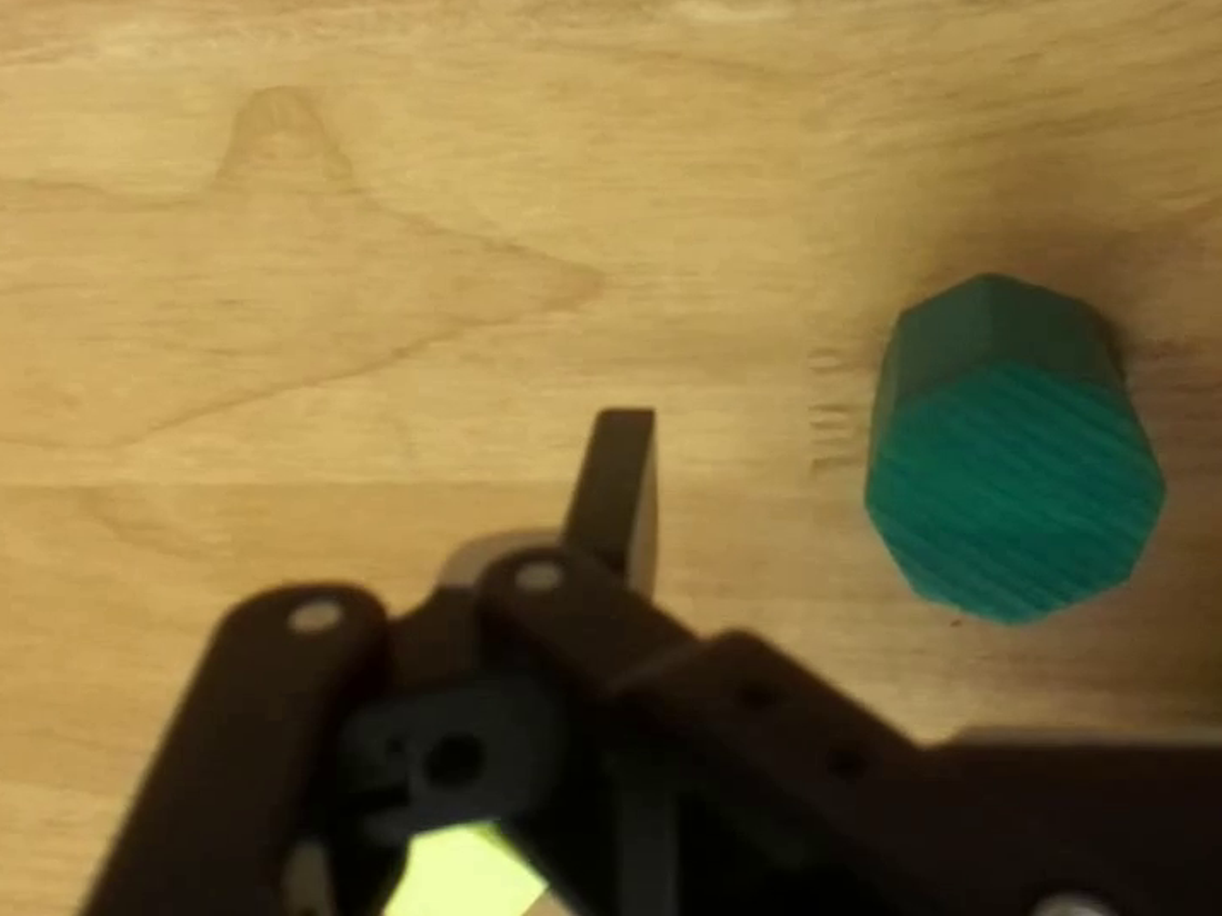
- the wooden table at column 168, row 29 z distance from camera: 202 millimeters
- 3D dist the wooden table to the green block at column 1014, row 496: 150 millimeters
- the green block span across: 38 millimeters
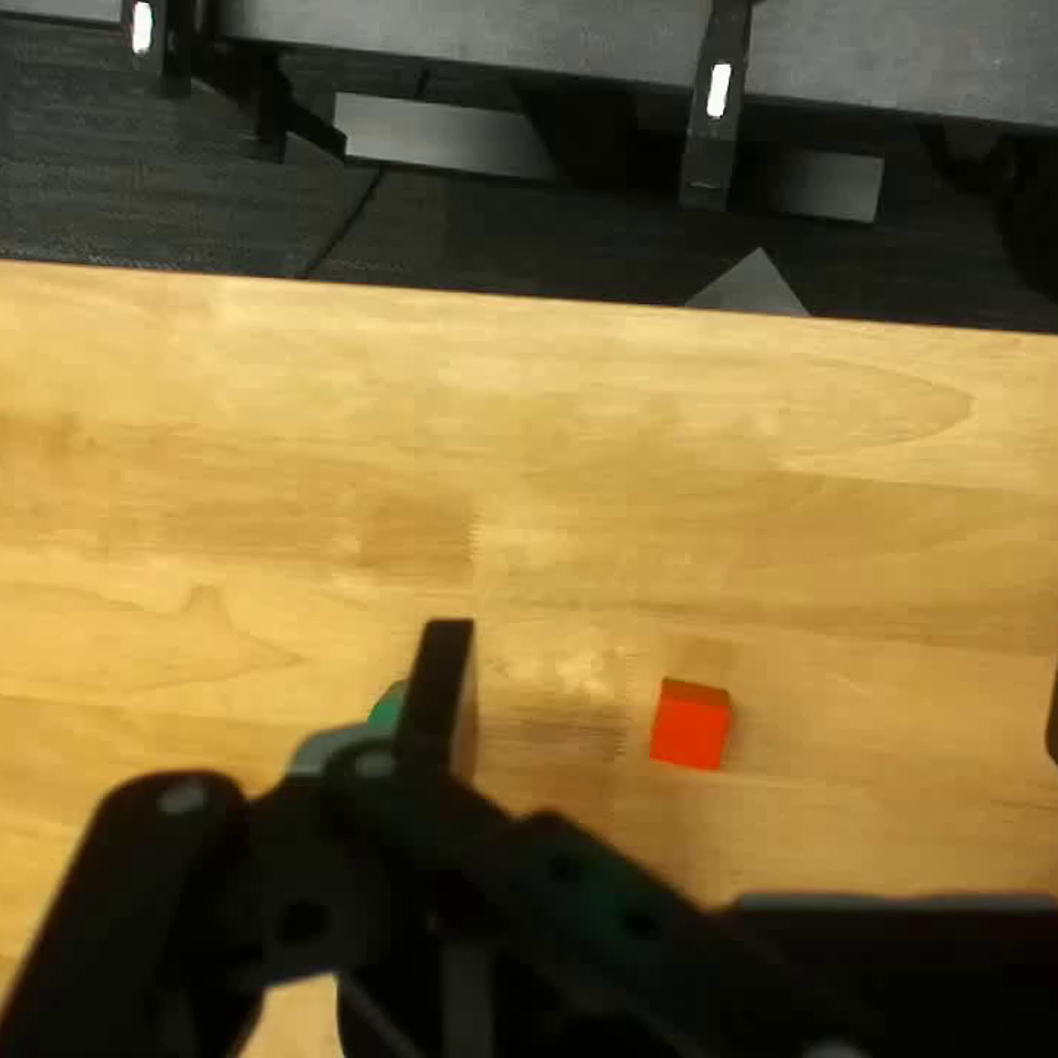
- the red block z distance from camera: 502 millimeters
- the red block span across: 36 millimeters
